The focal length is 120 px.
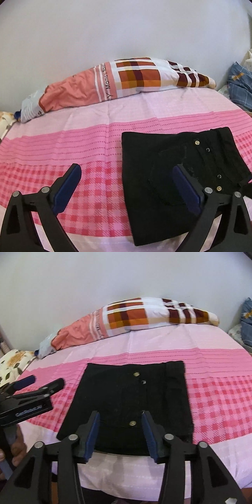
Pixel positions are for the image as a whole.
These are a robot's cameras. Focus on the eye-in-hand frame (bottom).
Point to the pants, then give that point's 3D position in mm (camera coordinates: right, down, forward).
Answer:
[121, 391], at (-9, 27, 227)

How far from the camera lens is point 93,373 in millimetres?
290

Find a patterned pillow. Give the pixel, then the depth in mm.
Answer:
(141,314), 417 mm

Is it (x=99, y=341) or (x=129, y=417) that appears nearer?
(x=129, y=417)

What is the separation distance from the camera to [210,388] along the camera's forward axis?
21.1 cm

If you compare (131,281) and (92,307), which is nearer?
(131,281)

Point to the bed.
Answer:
(228, 407)

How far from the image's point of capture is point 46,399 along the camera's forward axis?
0.116 m

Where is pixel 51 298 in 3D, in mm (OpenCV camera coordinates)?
(-438, -486, 483)

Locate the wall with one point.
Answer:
(102, 280)

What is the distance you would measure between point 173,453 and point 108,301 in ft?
2.130

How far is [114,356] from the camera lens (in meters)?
0.380

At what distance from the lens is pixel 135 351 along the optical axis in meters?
0.368

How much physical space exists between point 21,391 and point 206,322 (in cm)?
92.7

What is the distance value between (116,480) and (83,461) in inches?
5.35

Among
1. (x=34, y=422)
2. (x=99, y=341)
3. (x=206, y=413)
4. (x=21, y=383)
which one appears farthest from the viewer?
(x=99, y=341)

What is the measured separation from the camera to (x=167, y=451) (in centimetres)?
6.4

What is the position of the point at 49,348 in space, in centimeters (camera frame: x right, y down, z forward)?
(-43.3, -17.5, 55.7)

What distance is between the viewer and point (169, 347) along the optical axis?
13.51 inches

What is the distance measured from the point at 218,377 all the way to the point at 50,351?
2.519 ft

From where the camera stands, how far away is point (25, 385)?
16.2 centimetres
